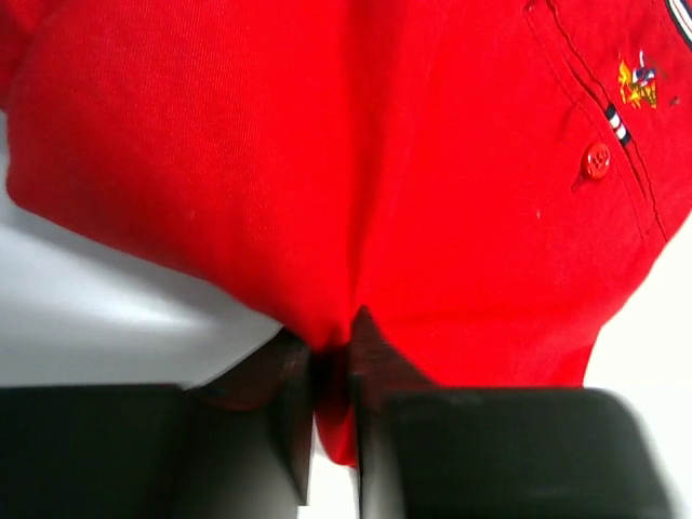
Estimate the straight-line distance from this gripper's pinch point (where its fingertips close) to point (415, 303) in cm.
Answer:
3.0

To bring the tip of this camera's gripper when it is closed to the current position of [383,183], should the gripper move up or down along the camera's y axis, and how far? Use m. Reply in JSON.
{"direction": "up", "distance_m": 0.043}

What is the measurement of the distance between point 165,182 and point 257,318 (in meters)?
0.056

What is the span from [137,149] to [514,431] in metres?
0.110

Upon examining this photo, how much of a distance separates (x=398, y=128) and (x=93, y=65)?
0.284ft

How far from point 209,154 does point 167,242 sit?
0.027 metres

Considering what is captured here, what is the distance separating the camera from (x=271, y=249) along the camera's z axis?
0.122 metres

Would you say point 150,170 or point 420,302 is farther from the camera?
point 420,302

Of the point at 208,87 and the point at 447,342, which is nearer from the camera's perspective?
the point at 208,87

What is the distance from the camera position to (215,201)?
0.116 meters

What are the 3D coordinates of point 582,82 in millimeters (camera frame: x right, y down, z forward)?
(97, -76, 174)

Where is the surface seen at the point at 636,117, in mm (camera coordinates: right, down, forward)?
(129, -66, 187)

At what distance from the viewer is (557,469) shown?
30 millimetres

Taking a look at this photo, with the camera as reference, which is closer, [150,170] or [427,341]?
[150,170]

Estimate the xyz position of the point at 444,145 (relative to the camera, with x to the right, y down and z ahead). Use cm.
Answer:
(3.4, -4.3, 15.2)

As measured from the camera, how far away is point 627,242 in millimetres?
196

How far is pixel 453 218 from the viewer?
0.505 feet

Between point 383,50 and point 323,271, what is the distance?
0.240 feet

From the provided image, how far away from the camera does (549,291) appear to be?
0.567 feet

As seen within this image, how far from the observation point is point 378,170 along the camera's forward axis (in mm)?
138

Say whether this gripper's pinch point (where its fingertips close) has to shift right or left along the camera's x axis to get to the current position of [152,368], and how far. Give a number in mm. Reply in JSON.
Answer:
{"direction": "left", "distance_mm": 55}

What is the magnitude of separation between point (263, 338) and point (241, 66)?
0.285 feet

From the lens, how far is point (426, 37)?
13.9 centimetres

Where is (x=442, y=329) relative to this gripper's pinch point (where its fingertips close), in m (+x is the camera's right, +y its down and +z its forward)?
(0.041, 0.007, 0.007)

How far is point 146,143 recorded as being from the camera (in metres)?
0.109
